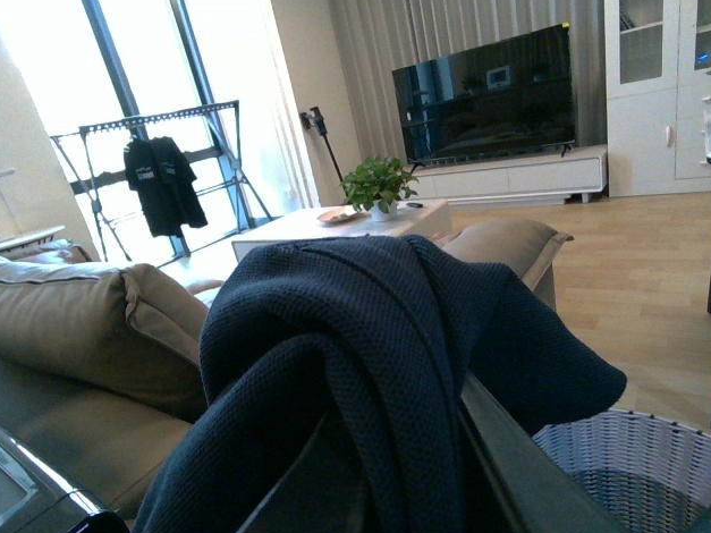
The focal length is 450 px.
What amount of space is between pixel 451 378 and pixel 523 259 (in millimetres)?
914

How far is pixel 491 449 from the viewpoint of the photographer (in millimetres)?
65

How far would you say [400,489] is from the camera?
6.1 cm

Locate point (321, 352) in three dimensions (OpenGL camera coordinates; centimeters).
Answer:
(-0.5, -1.3, -6.7)

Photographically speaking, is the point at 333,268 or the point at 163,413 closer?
the point at 333,268

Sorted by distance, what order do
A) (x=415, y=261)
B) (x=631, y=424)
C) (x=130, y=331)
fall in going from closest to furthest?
1. (x=415, y=261)
2. (x=130, y=331)
3. (x=631, y=424)

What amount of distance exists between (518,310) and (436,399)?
0.05 meters

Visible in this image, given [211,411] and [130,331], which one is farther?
[130,331]

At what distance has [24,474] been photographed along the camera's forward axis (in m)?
0.31

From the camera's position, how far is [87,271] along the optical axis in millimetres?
674

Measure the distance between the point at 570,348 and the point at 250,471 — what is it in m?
0.08

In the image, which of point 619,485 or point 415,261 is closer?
point 415,261

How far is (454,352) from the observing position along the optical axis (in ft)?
0.25

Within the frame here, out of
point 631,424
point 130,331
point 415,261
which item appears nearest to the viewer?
point 415,261

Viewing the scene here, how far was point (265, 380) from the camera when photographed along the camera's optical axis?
0.235 ft

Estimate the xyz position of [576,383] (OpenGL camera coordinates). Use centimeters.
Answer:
(5.6, -3.0, -11.3)

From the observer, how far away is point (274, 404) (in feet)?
0.24

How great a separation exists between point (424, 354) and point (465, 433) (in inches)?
0.62

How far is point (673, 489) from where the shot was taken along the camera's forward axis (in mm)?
780

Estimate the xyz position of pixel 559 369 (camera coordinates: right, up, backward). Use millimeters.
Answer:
(51, -26, -112)

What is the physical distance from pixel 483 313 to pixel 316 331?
45 millimetres

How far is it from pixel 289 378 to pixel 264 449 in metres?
0.02

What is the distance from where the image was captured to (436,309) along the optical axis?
0.08 m
